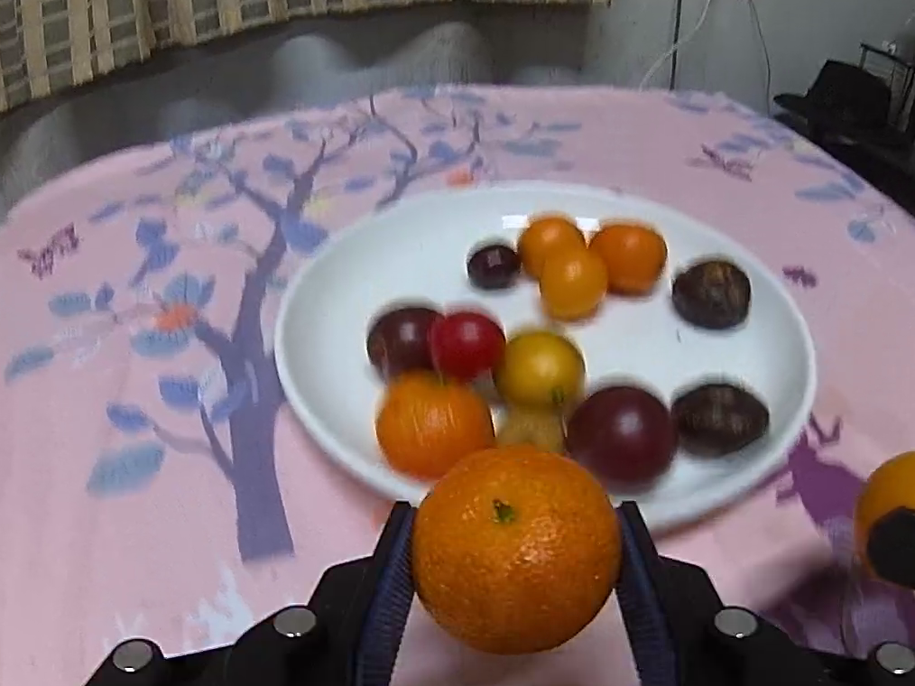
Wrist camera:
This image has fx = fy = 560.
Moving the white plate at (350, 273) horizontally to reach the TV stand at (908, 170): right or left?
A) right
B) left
A

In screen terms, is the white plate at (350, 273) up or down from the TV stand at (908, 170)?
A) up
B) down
B

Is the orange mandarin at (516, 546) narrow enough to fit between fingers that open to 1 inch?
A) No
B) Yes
A

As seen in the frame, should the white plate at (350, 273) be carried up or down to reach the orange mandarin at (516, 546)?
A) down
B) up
A

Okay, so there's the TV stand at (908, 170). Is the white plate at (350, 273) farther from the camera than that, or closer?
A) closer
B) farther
A

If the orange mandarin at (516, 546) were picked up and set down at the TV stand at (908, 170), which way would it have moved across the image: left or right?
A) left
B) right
B

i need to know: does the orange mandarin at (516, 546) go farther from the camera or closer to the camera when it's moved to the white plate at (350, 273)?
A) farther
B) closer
A

